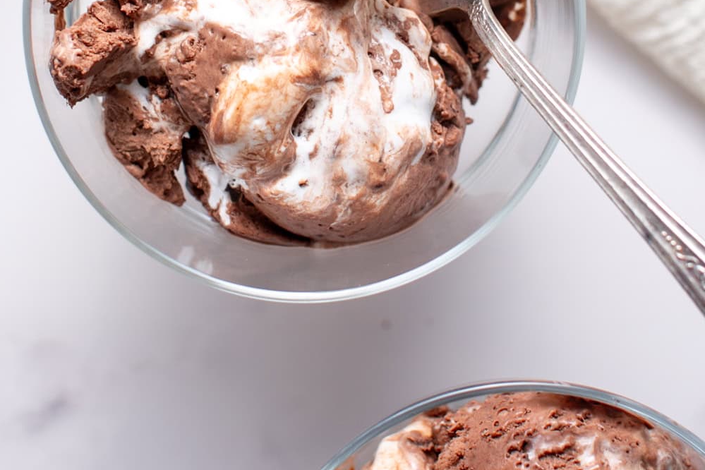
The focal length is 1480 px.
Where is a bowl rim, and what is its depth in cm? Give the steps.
Position in the image: (346, 290)
Endpoints: (26, 34), (578, 65)
Size in the image = sqrt((578 - 26)**2 + (65 - 34)**2) = 553 px
Physical size ~ 11.3 cm
Distance = focal length * physical size / size in the image = 1480 * 11.3 / 553 = 30.2 cm
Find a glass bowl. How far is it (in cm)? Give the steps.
Position in the image: (484, 142)
Endpoints: (42, 116), (583, 36)
Size in the image = sqrt((583 - 42)**2 + (116 - 36)**2) = 547 px
Physical size ~ 11.3 cm
Distance = focal length * physical size / size in the image = 1480 * 11.3 / 547 = 30.6 cm
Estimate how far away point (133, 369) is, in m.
0.342
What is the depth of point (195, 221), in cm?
31.0
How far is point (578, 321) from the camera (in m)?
0.338
